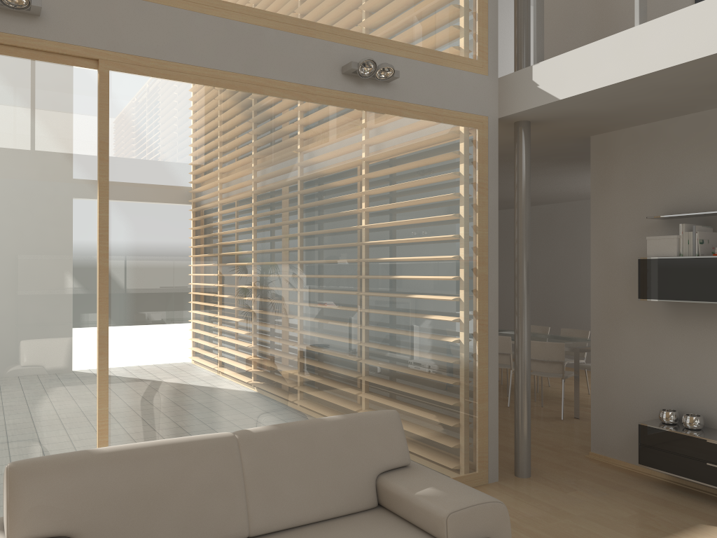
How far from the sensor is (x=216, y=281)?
3.51 metres

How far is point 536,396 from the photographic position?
7788 millimetres

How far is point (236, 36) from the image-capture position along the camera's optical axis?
141 inches

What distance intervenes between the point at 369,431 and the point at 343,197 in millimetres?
1548

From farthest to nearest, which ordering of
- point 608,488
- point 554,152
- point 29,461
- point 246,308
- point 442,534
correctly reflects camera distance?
point 554,152
point 608,488
point 246,308
point 442,534
point 29,461

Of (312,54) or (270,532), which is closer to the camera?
(270,532)

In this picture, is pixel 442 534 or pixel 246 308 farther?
pixel 246 308

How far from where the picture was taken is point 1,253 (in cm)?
299

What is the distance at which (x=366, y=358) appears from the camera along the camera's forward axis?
4024 mm

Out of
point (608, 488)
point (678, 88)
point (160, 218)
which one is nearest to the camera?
point (160, 218)

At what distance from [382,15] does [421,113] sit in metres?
0.69

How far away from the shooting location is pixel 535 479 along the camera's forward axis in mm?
4658

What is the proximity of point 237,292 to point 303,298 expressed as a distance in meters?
0.42

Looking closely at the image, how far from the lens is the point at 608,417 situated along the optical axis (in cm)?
508

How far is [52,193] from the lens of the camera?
10.2ft

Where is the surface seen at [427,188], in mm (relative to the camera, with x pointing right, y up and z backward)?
(476, 558, -4286)

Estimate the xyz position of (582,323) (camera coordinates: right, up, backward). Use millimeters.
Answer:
(3571, -866, -9911)

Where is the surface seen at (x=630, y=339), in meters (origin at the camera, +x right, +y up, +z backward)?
(2.15, -0.56, -4.91)

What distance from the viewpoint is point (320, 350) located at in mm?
3853

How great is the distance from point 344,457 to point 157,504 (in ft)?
2.86

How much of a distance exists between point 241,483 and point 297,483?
260 mm

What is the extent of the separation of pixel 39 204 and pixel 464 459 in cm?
319
